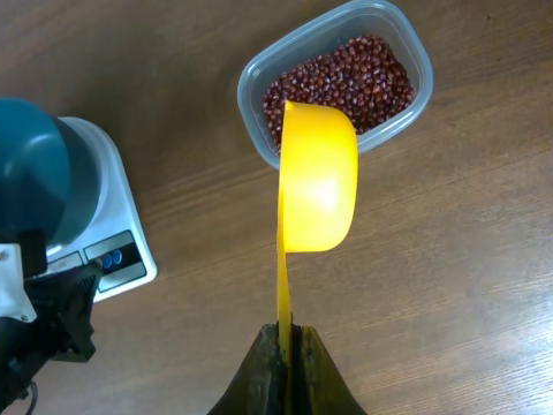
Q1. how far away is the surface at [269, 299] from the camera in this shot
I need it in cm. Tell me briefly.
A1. The surface at [269, 299] lies at roughly 39.8 cm from the camera.

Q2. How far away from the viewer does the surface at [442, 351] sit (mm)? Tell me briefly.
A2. Relative to the camera, the surface at [442, 351] sits at a depth of 347 mm.

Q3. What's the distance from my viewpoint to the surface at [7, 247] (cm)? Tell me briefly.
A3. The camera is separated from the surface at [7, 247] by 30.6 cm.

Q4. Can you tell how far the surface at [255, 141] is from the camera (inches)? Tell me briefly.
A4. In camera coordinates, the surface at [255, 141] has a depth of 13.2 in.

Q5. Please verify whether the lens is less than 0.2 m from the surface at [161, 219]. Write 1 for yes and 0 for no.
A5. 0

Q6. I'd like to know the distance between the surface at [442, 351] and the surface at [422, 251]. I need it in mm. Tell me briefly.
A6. The surface at [442, 351] and the surface at [422, 251] are 95 mm apart.

